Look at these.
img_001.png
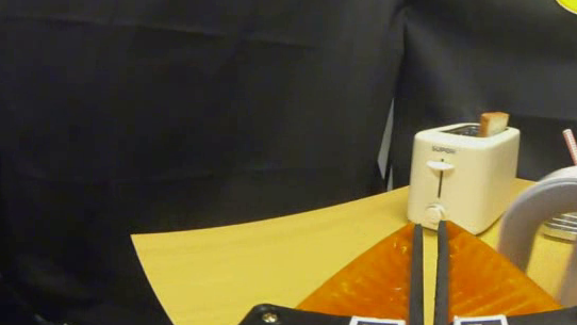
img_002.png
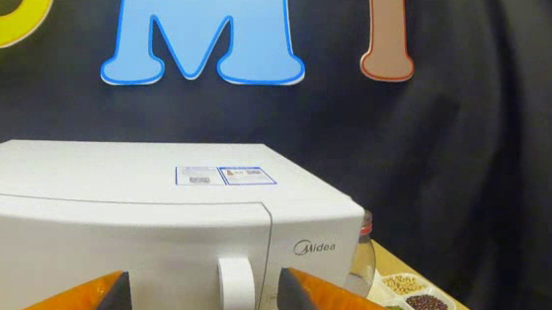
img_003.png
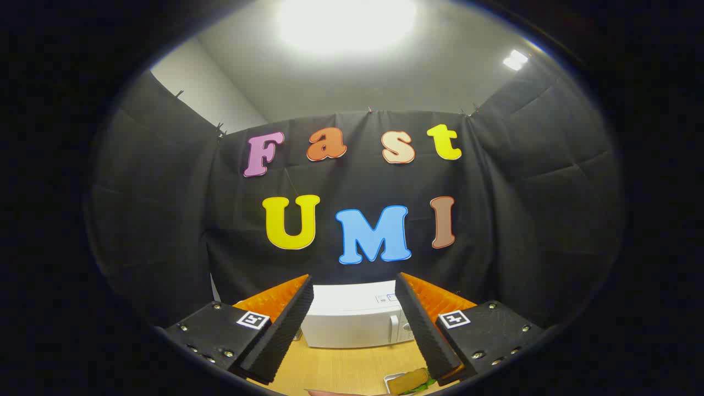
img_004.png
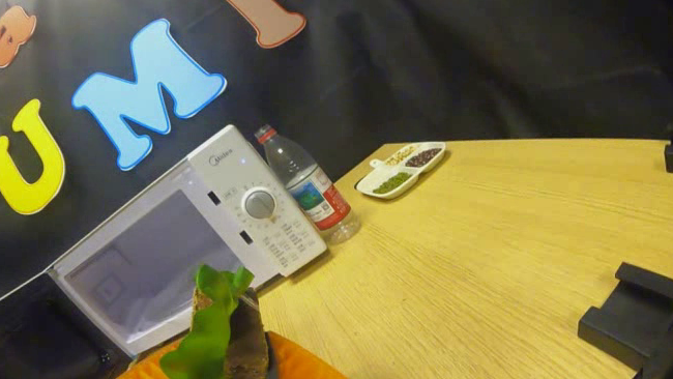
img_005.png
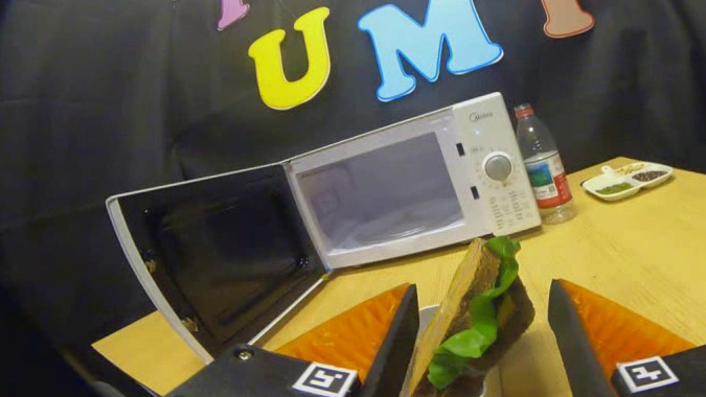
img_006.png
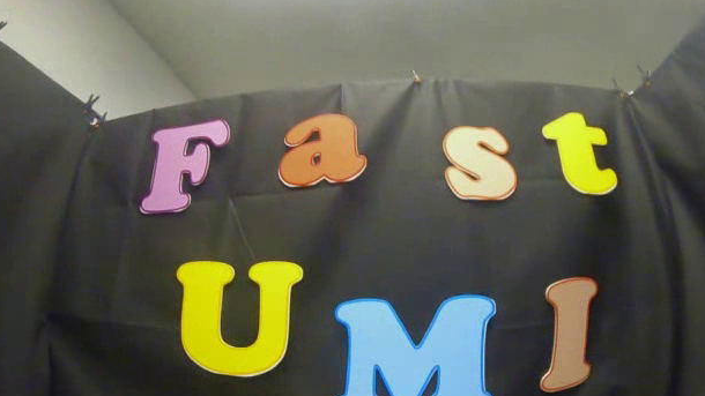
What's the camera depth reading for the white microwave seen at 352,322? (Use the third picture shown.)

About 18.7 inches.

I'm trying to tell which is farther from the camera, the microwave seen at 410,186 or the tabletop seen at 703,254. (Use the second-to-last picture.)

Farther: the microwave

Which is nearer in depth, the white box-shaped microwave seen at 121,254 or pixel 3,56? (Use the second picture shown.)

I'd say the white box-shaped microwave seen at 121,254.

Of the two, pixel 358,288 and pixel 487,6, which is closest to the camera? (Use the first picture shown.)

Pixel 358,288 is the nearer one.

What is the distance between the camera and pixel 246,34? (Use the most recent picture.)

Roughly 82.7 inches from the viewpoint.

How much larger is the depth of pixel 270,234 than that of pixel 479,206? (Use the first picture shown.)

Just about 3.8 inches.

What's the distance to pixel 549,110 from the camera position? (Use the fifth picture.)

Maybe 27.1 inches.

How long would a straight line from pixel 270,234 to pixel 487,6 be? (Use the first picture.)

Just about 31.1 inches.

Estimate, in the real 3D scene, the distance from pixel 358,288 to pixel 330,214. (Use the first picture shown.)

They're about 18.1 inches apart.

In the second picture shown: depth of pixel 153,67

Roughly 19.3 inches.

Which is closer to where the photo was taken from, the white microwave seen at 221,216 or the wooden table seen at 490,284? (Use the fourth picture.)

The wooden table is closer to the camera.

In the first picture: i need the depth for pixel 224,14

Around 29.3 inches.

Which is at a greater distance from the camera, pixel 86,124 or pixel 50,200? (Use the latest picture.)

Pixel 86,124 is farther.

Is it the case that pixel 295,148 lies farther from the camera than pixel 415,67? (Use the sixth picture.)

no

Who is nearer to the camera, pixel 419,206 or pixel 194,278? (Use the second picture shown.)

Pixel 194,278 is in front.

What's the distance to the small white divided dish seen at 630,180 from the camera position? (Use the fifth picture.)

17.0 inches from the camera.

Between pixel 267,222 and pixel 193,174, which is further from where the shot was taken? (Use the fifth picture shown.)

It would be pixel 193,174.

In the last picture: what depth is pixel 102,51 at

Around 62.5 inches.

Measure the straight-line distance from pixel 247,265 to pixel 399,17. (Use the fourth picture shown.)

approx 29.0 inches

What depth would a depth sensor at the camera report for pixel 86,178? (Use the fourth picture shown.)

I'd say 26.6 inches.

